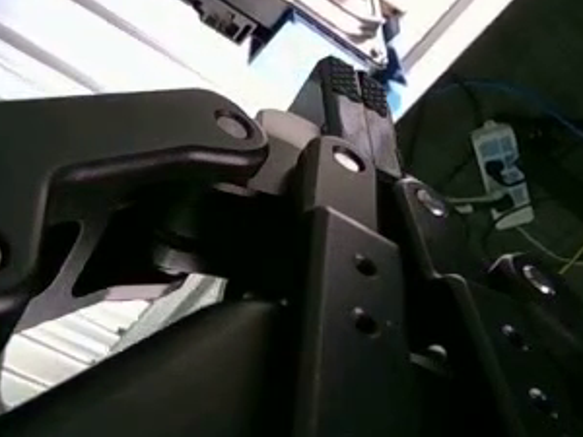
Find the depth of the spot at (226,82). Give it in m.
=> 0.392
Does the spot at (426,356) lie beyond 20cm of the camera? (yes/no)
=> no
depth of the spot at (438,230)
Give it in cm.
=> 11.8
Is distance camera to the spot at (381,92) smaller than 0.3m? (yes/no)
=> yes
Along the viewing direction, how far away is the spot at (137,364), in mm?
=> 75
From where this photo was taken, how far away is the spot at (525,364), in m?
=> 0.090
